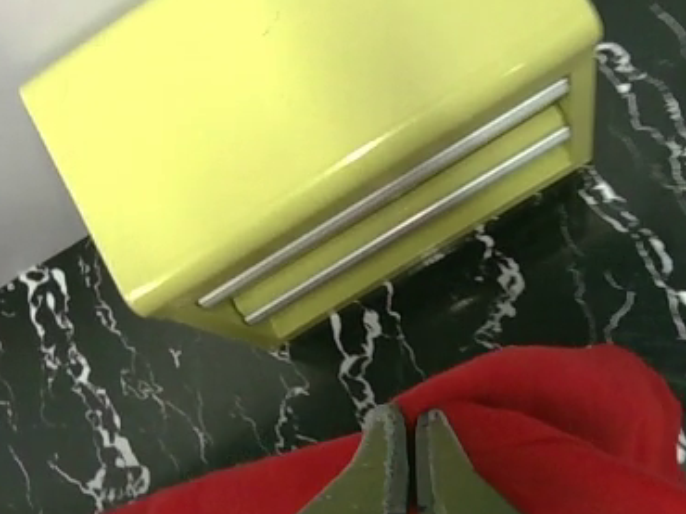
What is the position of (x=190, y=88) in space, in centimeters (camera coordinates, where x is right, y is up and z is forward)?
(-7.7, 8.6, 39.3)

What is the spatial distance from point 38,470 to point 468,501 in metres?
0.580

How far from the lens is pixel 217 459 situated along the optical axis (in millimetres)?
547

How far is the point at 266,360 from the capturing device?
55.5 centimetres

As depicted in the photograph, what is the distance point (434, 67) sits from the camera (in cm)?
36.5

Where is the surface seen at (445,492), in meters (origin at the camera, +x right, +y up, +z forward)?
(0.014, -0.032, 0.094)

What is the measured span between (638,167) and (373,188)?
0.223 meters

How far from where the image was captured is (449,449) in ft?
0.369

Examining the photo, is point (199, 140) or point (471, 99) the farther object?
point (199, 140)

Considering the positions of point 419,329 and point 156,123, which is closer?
point 156,123

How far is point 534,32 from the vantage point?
35.5 centimetres

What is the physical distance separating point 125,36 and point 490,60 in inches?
7.56

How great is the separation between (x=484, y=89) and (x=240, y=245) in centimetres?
14.6

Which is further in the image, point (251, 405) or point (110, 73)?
point (251, 405)

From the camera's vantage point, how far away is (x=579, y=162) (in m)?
0.512

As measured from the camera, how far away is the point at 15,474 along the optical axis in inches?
23.47

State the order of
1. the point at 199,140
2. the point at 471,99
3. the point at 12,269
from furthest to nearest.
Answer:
the point at 12,269, the point at 199,140, the point at 471,99

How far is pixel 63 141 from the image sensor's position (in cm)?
40.6

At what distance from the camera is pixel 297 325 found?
20.97 inches

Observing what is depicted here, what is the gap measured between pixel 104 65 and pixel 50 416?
0.318 metres

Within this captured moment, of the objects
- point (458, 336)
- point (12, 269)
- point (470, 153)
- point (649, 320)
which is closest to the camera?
point (470, 153)

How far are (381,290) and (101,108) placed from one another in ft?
0.758

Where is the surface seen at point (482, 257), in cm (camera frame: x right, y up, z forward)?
(10.2, 0.0, 52.4)
